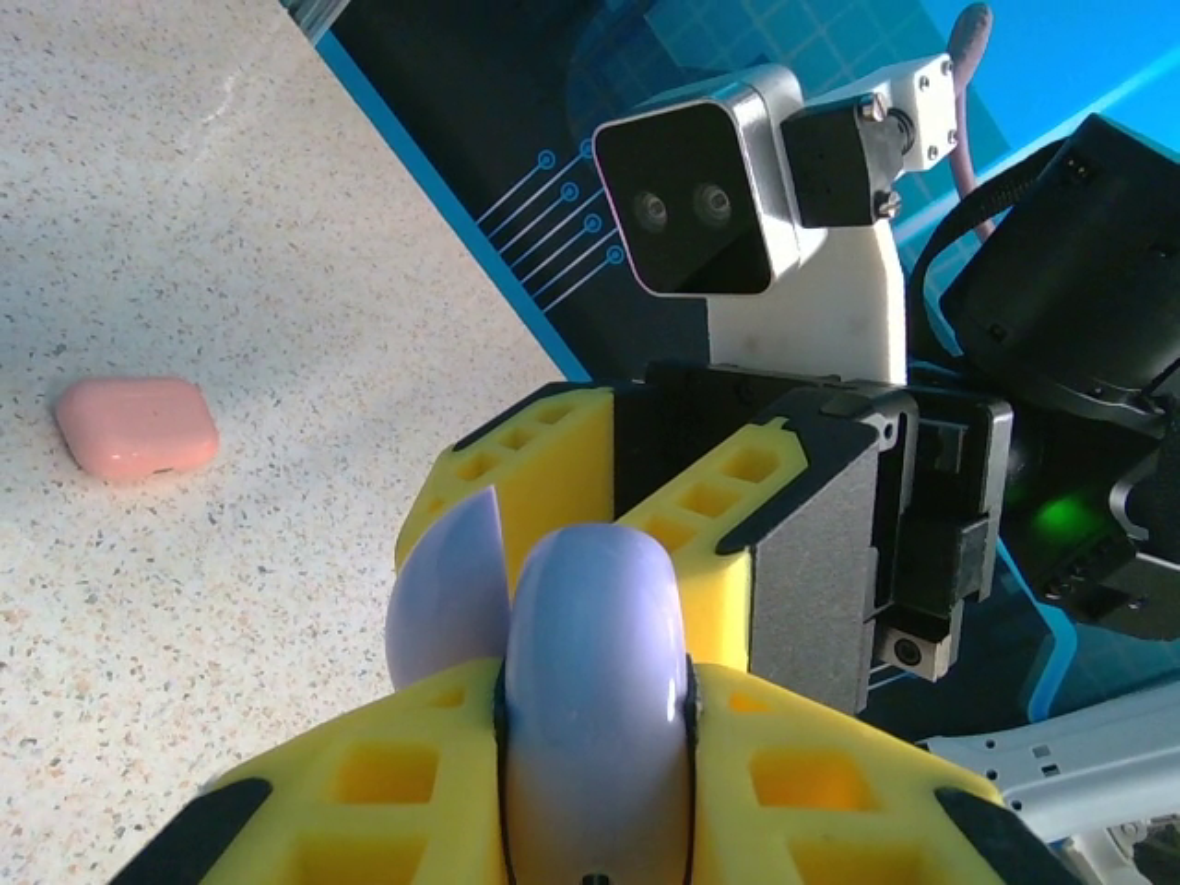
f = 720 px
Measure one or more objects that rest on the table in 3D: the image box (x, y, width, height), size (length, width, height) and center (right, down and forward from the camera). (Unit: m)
- pink earbud case: [55, 378, 164, 103]; [0.054, 0.041, 0.022]; [-0.193, -0.003, 0.304] m

